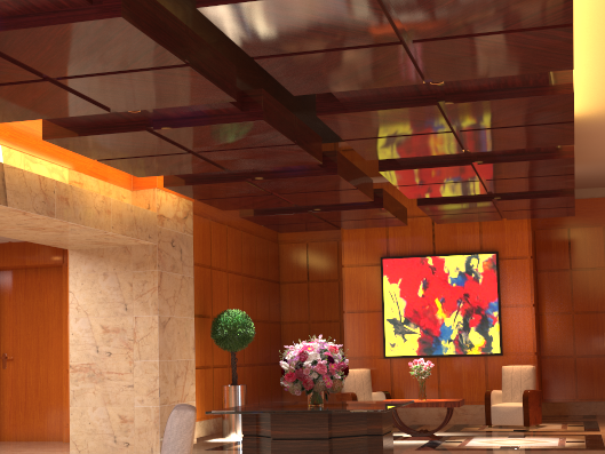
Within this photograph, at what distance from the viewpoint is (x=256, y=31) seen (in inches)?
257

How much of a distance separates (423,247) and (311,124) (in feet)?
16.3

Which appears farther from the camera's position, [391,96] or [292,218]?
[292,218]

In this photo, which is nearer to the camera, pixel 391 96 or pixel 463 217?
pixel 391 96

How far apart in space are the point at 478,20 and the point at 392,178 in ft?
18.8

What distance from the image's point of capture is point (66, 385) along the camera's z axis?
49.3ft

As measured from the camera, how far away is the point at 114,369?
44.1 feet

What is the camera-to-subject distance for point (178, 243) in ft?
46.7

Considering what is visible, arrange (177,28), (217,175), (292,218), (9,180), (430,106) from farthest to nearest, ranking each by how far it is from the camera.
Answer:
(292,218)
(217,175)
(9,180)
(430,106)
(177,28)

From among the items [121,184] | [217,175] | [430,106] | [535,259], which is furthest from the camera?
[535,259]

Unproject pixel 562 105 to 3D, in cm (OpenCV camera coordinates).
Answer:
(222, -103, 870)

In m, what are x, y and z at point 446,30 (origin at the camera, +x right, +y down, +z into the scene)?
(0.93, -1.27, 6.60)

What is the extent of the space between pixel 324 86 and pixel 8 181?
3783 millimetres

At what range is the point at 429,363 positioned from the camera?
1431 centimetres

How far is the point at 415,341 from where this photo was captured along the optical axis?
17096 mm

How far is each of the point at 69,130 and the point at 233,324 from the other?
20.9 ft

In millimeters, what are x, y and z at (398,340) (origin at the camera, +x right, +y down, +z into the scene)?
(1633, 1927, 17174)

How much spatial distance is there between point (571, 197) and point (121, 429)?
22.4 ft

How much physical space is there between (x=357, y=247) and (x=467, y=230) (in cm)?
191

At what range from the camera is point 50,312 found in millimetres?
15640

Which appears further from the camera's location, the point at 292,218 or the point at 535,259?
the point at 535,259

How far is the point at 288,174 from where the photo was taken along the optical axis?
1189 centimetres

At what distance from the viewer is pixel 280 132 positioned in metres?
9.49
